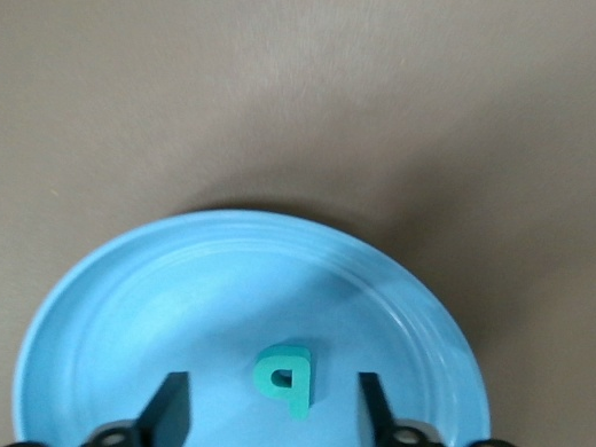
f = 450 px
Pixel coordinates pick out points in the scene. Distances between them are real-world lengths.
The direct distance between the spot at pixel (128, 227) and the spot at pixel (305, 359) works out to 95 millimetres.
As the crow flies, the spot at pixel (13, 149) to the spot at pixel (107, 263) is 65 millimetres.
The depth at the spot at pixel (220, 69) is 176 millimetres.
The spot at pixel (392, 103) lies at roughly 175 millimetres from the camera.
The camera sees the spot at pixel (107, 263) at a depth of 181 millimetres.
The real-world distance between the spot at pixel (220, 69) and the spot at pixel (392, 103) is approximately 69 millimetres.
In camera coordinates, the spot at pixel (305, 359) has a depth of 188 millimetres.
